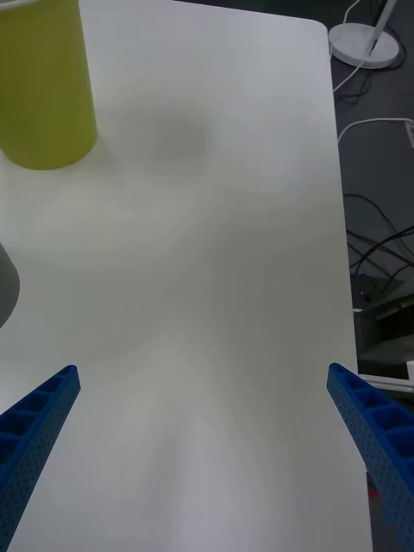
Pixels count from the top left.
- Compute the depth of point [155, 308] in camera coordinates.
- 0.424 m.
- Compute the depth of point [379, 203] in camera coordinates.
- 1.676 m.
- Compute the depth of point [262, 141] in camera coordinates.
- 0.580 m.
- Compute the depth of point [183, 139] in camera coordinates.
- 0.573 m.
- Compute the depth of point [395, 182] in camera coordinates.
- 1.743 m.
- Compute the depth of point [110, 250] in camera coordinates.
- 0.462 m.
